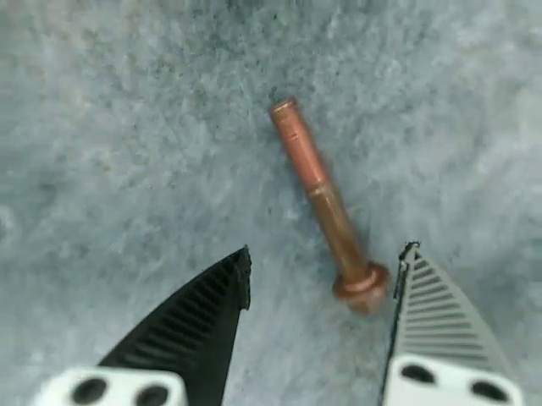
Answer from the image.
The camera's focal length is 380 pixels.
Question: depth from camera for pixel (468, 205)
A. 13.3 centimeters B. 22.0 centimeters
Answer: A

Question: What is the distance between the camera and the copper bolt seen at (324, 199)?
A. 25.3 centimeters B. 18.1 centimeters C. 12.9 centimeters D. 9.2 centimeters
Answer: C

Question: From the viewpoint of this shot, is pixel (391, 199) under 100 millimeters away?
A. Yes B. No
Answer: B

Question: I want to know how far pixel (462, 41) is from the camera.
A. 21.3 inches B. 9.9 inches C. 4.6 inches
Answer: C

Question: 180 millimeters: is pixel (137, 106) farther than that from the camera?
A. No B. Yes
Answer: A

